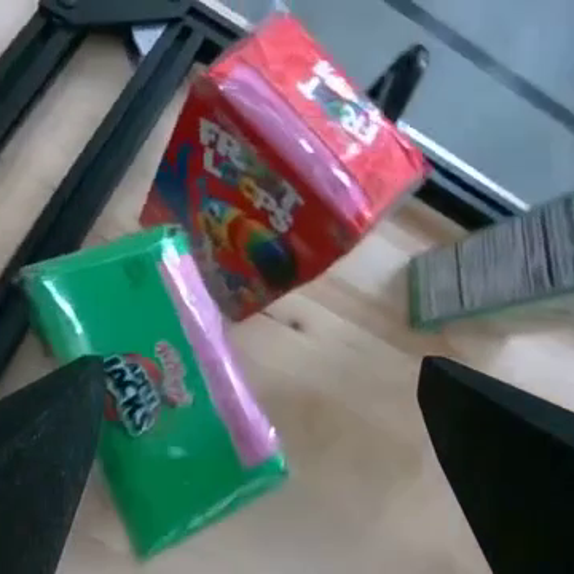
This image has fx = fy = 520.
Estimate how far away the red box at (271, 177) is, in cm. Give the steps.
Physical size ≈ 7.1 cm
Edge pixels: (190, 90), (342, 254)
Apparent size = √((342 − 190)² + (254 − 90)²) = 224 px
Depth = focal length × physical size / apparent size = 520 × 7.1 / 224 = 16.5 cm
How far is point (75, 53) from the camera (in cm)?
26.4
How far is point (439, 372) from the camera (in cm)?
9.9
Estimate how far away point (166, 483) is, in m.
0.12
